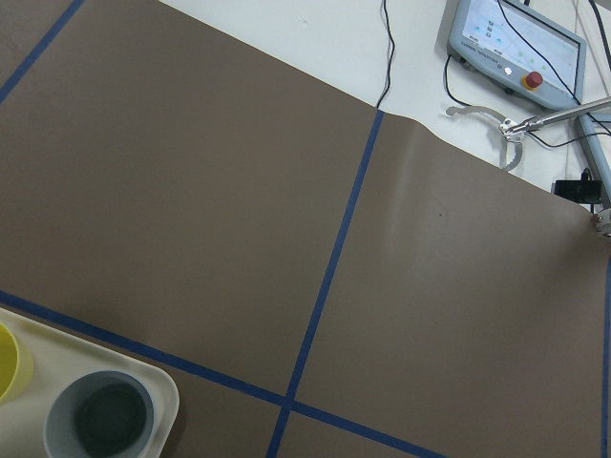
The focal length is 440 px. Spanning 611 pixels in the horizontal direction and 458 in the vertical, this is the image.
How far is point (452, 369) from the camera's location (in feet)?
1.692

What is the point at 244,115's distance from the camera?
1.800 ft

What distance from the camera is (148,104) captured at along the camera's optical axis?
20.32 inches

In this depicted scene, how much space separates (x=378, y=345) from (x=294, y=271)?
127 mm

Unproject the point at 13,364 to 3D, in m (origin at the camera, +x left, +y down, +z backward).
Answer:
(0.258, 0.118, -0.389)

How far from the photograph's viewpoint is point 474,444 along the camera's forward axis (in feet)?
1.623

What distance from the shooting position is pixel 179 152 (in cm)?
50.7

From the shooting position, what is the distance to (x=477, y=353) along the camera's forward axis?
1.747ft

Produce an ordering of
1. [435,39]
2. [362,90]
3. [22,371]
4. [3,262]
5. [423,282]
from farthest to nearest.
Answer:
[435,39] → [362,90] → [423,282] → [3,262] → [22,371]

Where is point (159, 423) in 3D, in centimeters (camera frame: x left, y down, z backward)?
(13.3, 17.6, -40.4)

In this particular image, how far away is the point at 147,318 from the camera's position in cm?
43.9

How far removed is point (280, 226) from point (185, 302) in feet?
0.445

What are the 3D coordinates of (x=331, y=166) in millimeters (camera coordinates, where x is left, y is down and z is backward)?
(-33, -81, -560)

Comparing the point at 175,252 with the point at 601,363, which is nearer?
the point at 175,252

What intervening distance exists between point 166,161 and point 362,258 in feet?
0.827

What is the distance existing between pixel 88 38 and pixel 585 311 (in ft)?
2.381

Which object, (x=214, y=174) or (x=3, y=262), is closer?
(x=3, y=262)

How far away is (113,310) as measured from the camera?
0.432 m

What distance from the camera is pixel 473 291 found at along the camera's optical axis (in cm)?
56.0

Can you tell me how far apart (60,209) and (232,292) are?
193mm

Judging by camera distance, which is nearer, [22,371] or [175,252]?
[22,371]

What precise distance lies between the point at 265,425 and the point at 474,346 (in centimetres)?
26.6

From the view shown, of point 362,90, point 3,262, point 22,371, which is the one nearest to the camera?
point 22,371
